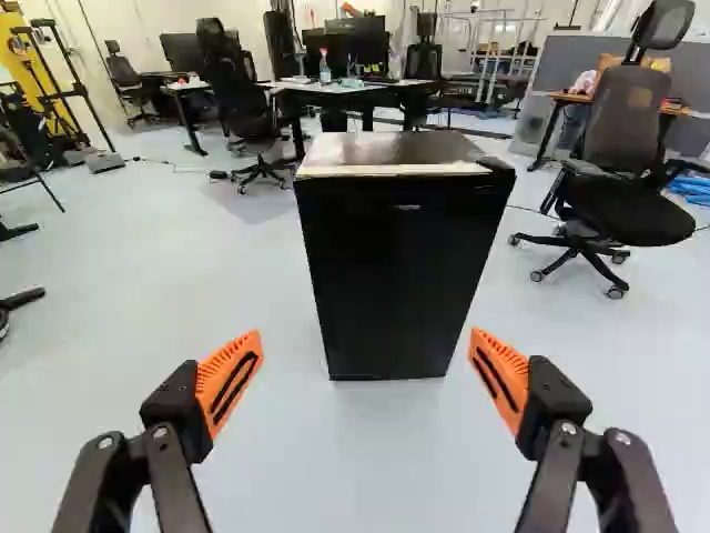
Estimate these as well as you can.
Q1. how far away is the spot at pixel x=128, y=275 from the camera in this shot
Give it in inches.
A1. Close to 62.9 inches.

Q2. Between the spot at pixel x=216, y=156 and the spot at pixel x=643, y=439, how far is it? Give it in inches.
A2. About 181.3 inches.

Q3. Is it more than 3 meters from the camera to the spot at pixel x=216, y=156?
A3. yes

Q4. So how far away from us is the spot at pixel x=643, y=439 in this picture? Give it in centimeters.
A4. Estimated at 86.7 centimeters.

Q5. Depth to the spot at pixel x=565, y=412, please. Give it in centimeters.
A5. Approximately 10.7 centimeters.

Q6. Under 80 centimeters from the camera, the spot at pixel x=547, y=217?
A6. no

